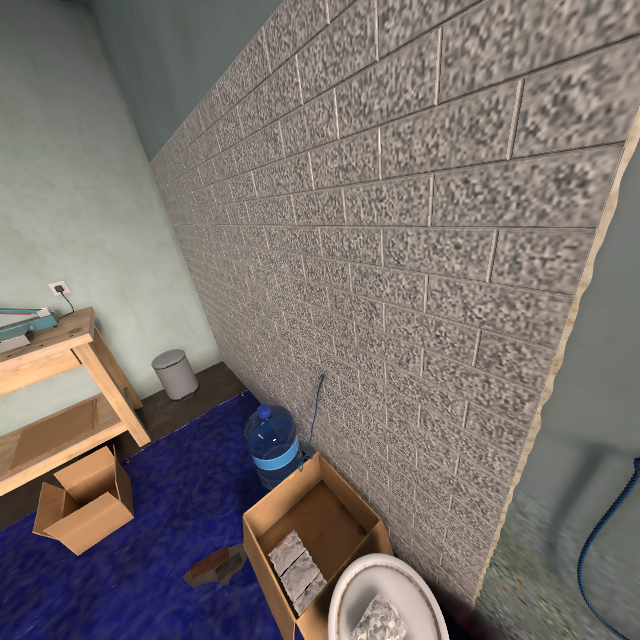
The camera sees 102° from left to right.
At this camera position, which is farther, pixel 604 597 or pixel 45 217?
pixel 45 217

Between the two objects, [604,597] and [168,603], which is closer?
[604,597]

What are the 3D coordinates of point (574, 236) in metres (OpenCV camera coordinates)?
(0.299, -0.098, 0.302)

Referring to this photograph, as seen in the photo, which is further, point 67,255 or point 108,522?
point 67,255

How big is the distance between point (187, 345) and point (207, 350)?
0.190 meters

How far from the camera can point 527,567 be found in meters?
0.558

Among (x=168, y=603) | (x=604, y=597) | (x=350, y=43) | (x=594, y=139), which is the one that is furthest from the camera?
(x=168, y=603)

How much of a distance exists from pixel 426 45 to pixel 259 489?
1.727m

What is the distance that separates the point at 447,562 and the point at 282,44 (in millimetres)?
1412

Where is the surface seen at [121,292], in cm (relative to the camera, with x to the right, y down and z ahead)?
(-148.9, -20.6, 192.3)

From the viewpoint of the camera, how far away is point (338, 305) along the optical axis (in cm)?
71.4

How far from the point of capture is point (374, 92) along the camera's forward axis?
0.416 meters

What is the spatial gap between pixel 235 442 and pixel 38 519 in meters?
0.890

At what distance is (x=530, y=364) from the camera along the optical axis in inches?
15.42

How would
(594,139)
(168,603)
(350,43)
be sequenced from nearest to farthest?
(594,139) → (350,43) → (168,603)

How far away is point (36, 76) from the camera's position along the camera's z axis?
1421 millimetres

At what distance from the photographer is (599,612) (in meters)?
0.467

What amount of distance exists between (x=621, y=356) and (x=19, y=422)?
9.571 ft

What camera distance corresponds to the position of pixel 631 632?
436mm

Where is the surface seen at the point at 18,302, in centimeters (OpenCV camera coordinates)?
(-189.5, -11.0, 161.1)

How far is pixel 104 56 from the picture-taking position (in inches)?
61.18

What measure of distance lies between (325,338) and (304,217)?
0.373 meters

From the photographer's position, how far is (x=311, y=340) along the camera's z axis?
921mm
